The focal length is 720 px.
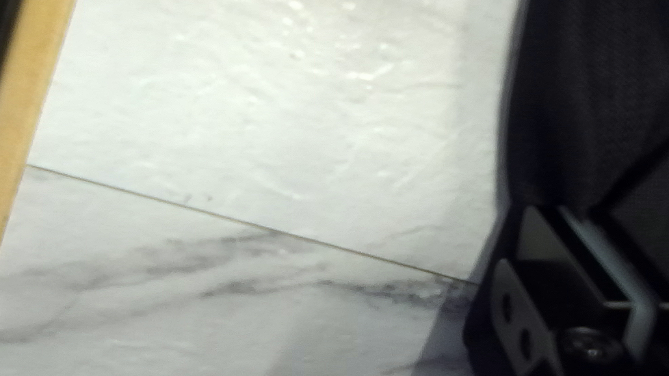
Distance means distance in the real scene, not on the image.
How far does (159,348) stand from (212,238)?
2.5 cm

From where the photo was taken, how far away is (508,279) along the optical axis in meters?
0.147

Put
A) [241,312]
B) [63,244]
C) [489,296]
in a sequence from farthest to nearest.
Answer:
[489,296] > [241,312] > [63,244]

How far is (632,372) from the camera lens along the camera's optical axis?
111mm

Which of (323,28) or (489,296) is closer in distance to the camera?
(323,28)

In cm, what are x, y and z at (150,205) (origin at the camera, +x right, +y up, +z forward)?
(-3.4, -0.3, 13.0)

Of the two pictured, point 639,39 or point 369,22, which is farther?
point 639,39

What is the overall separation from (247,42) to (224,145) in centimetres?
1.9

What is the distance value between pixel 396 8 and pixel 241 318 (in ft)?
0.223

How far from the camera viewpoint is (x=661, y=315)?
0.399 feet

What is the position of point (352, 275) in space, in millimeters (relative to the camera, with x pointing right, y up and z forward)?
(4, -19, 156)

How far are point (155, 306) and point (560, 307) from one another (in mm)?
75

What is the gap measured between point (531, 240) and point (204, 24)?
0.262ft

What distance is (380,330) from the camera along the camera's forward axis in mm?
165

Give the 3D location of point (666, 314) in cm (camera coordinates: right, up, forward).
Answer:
(5.4, -2.1, 12.2)

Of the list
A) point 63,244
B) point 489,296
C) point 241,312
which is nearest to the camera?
point 63,244

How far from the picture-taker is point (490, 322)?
17.1 centimetres

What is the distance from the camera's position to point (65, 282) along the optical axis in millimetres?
127

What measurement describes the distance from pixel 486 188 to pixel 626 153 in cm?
3.1

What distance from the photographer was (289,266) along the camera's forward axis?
0.485 ft

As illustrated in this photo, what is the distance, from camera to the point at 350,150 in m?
0.145

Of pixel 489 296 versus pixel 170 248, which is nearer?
pixel 170 248

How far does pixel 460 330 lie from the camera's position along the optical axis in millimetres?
176
